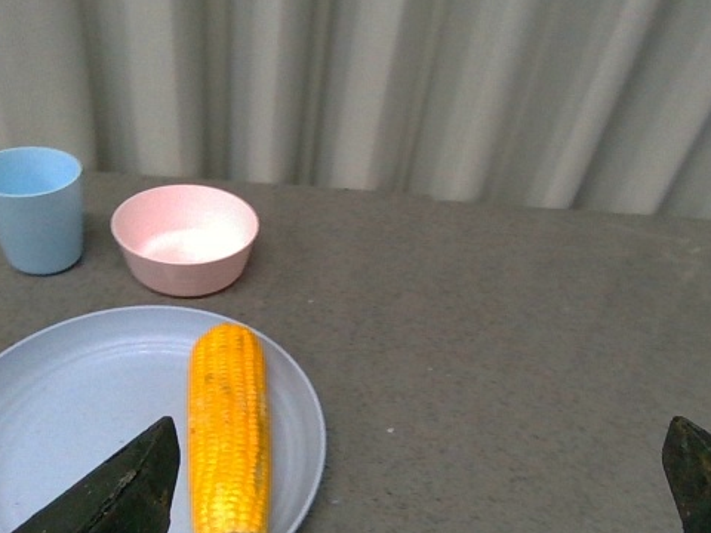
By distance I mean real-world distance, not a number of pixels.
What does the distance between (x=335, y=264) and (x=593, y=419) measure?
0.862 ft

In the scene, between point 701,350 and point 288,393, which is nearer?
point 288,393

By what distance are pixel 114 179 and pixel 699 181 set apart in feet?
2.248

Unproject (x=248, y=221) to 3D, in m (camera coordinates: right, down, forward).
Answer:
(-0.095, -0.039, 0.525)

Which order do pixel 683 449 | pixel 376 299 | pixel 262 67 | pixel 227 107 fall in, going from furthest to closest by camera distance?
pixel 227 107 → pixel 262 67 → pixel 376 299 → pixel 683 449

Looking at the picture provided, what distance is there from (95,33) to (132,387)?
0.373 meters

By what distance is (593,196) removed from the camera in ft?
2.426

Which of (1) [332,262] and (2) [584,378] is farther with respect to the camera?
(1) [332,262]

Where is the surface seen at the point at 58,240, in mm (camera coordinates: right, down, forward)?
(-236, -20, 471)

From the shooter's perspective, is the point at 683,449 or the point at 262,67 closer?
the point at 683,449

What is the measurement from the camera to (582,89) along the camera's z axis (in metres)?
0.646

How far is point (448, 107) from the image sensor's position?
26.19 inches

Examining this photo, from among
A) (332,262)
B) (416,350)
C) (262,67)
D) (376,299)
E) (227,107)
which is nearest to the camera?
(416,350)

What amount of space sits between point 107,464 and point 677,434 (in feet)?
0.295

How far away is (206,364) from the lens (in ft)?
1.208

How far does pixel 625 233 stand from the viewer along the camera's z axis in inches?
27.65

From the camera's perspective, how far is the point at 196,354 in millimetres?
384

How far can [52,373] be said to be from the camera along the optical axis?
388mm

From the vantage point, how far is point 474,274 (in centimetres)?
58.3

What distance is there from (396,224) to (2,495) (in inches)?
17.19

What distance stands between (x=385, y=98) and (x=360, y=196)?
112mm

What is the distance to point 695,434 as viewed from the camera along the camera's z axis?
0.090m

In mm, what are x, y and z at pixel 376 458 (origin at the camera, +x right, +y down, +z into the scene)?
(14, 127, 385)
